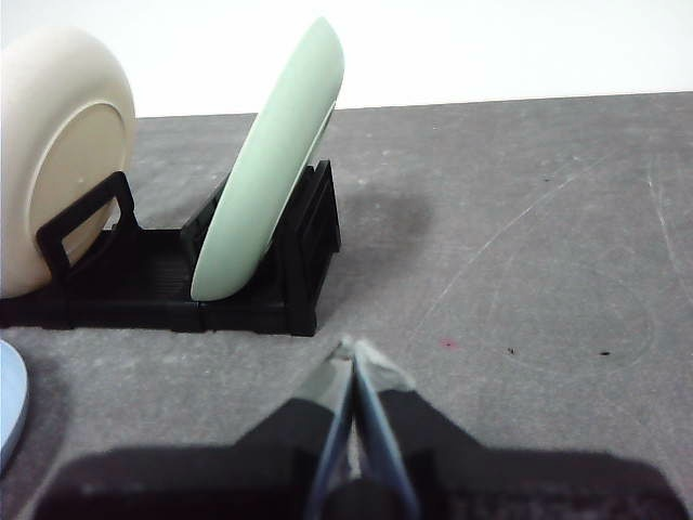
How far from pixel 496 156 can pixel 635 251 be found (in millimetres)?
211

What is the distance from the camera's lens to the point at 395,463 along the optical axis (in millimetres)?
78

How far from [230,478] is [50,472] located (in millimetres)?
259

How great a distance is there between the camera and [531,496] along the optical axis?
5.3cm

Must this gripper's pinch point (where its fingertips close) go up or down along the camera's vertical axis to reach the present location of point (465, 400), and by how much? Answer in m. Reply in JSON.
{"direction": "down", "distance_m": 0.047}

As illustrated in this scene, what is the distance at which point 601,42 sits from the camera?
64.4 cm

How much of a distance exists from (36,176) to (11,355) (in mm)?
111

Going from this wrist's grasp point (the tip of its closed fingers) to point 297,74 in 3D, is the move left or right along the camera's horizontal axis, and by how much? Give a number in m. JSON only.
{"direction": "left", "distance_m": 0.030}

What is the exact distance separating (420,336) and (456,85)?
50.5 centimetres

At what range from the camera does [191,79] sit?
76.6 cm

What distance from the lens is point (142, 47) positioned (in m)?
0.751

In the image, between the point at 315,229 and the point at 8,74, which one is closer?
the point at 8,74

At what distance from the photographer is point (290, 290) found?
305 millimetres

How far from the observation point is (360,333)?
1.047ft

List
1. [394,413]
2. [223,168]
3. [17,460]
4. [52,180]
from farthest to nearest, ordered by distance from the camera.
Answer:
1. [223,168]
2. [52,180]
3. [17,460]
4. [394,413]

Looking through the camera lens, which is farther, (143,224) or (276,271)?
(143,224)

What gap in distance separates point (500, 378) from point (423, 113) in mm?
499

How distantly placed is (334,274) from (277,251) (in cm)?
9.6

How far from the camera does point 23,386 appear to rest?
0.894 ft

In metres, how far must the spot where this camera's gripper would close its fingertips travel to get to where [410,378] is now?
0.166

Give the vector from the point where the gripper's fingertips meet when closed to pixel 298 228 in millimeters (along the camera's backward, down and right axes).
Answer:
(-162, -48, -34)

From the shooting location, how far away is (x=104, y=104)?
0.337 meters

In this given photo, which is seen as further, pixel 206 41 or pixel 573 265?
pixel 206 41

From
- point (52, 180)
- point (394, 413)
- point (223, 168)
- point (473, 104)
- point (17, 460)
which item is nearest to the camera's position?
point (394, 413)

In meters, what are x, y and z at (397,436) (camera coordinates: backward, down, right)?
(-0.083, 0.030, 0.007)

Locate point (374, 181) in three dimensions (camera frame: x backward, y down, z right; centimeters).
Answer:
(-51.7, -8.2, 2.0)

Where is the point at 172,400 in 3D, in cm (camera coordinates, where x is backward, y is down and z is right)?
(-28.6, 8.3, -10.6)
